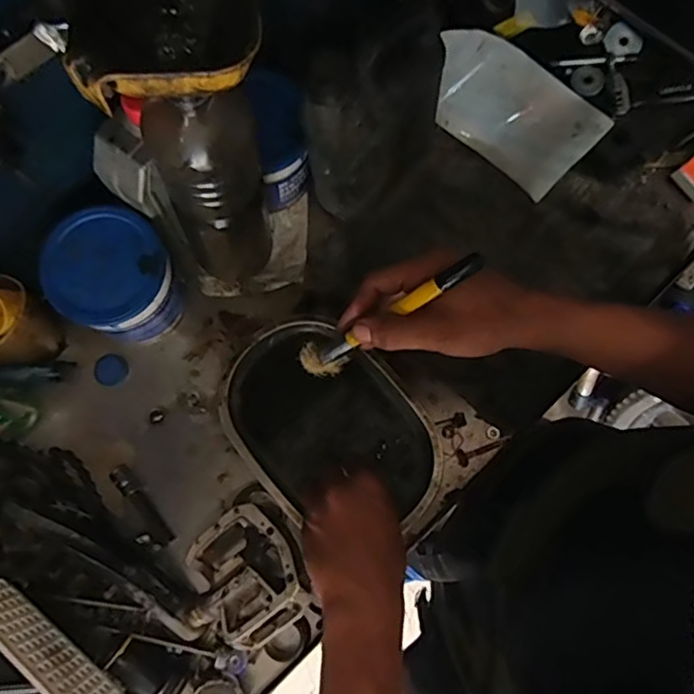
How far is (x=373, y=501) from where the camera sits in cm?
44.9

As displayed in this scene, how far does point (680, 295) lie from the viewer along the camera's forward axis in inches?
48.02

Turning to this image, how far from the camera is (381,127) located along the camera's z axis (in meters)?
0.489

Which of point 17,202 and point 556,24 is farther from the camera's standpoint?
point 556,24

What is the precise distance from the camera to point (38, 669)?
41.9 cm

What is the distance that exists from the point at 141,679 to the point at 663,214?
650 millimetres

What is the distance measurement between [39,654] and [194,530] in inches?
5.83

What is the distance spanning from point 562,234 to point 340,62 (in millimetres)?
292

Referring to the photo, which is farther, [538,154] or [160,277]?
[538,154]

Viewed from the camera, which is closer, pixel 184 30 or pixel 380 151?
pixel 184 30

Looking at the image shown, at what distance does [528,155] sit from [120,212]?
40.6cm

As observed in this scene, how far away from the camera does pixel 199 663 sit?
0.511 metres

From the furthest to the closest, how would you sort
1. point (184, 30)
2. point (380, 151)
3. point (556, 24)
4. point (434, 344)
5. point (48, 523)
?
point (556, 24) > point (380, 151) > point (48, 523) > point (434, 344) > point (184, 30)

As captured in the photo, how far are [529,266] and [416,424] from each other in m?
0.202

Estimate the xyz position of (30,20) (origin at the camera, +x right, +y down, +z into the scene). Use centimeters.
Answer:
(-19.1, -19.7, 35.8)

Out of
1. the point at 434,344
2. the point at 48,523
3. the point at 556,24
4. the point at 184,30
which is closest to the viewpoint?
the point at 184,30

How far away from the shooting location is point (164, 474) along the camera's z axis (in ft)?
1.843

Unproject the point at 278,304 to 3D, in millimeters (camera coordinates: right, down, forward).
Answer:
(-69, -43, 596)

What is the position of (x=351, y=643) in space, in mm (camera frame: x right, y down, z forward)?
(3, 199, 398)

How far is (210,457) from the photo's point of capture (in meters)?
0.563

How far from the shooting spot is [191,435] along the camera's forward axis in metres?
0.570

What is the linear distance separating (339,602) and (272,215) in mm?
384

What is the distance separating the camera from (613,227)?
0.598 m
